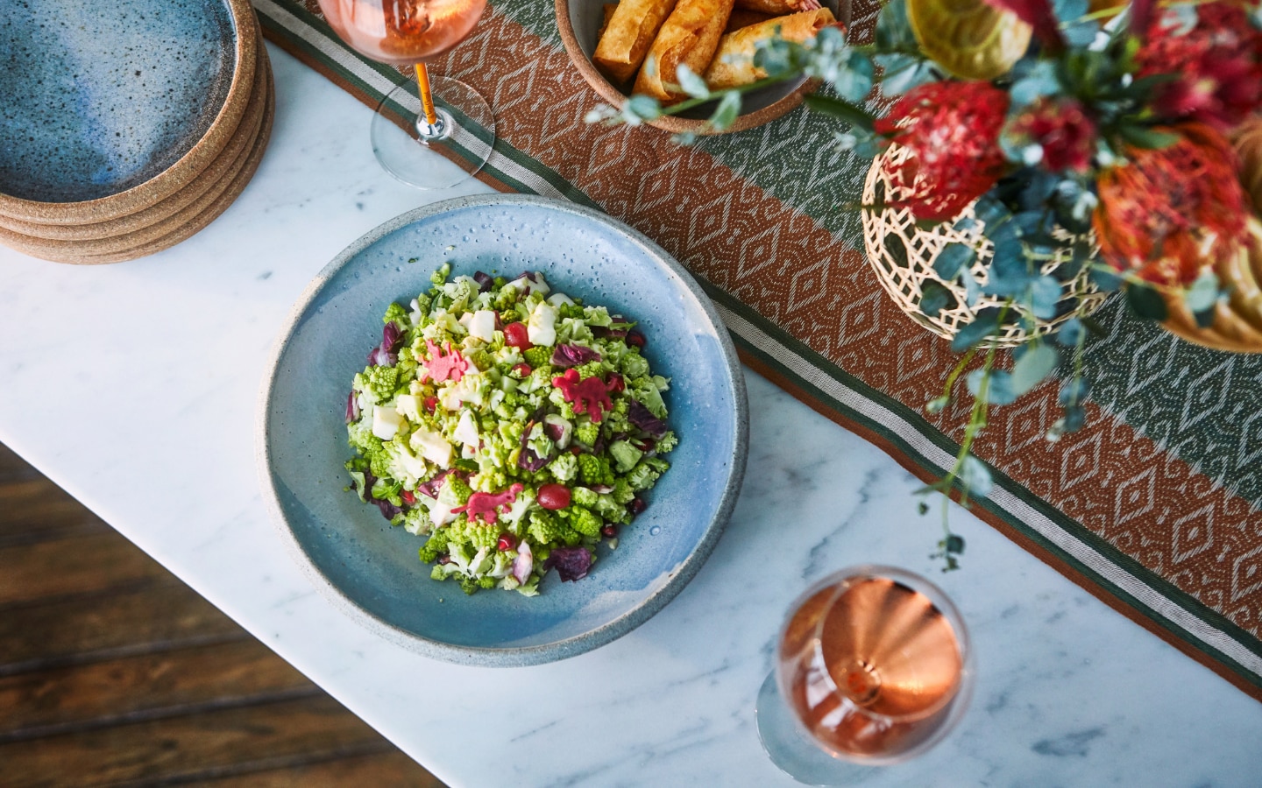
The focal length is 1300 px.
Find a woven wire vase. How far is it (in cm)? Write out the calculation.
Position in the image: (923, 249)
Edges: (862, 214), (1059, 324)
Size in pixels = √((1059 - 862)² + (324 - 214)²) = 226 px
Actual size ≈ 12.0 cm
Depth = focal length × actual size / size in pixels = 1300 × 12.0 / 226 = 69.0 cm
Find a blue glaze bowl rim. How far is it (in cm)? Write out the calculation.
Position in the image: (524, 650)
Edges: (266, 378), (728, 518)
Size in pixels = √((728 - 266)² + (518 - 378)²) = 483 px
Actual size ≈ 26.2 cm
Depth = focal length × actual size / size in pixels = 1300 × 26.2 / 483 = 70.5 cm
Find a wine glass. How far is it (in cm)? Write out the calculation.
Position in the image: (865, 675)
Edges: (779, 765), (940, 592)
Size in pixels = √((940 - 779)² + (765 - 592)²) = 236 px
Actual size ≈ 11.7 cm
Depth = focal length × actual size / size in pixels = 1300 × 11.7 / 236 = 64.4 cm
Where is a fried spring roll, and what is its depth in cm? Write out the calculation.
Position in the image: (747, 42)
Edges: (705, 77), (826, 9)
Size in pixels = √((826 - 705)² + (77 - 9)²) = 139 px
Actual size ≈ 8.3 cm
Depth = focal length × actual size / size in pixels = 1300 × 8.3 / 139 = 77.6 cm
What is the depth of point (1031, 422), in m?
0.777
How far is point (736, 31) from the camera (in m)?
0.786
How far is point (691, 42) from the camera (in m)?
0.774
